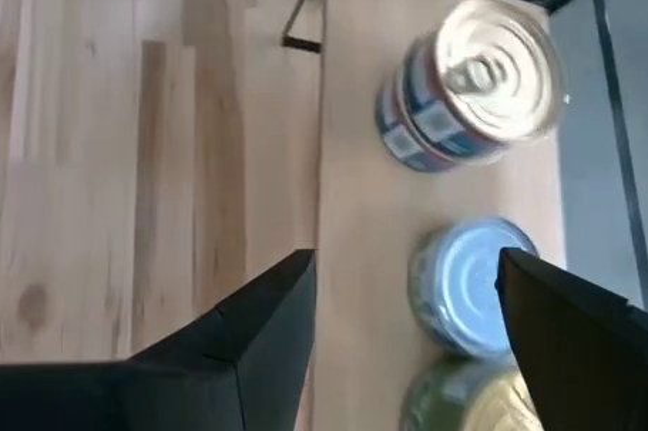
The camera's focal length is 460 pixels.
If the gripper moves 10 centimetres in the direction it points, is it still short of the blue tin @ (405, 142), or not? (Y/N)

Y

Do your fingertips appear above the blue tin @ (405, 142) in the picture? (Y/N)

N.

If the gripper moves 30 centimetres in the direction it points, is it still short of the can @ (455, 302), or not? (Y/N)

N

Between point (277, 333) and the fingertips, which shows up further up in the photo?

The fingertips are further up in the photo.

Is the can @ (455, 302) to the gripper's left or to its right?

Right, judging by the image.

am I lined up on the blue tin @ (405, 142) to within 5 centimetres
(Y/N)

Y

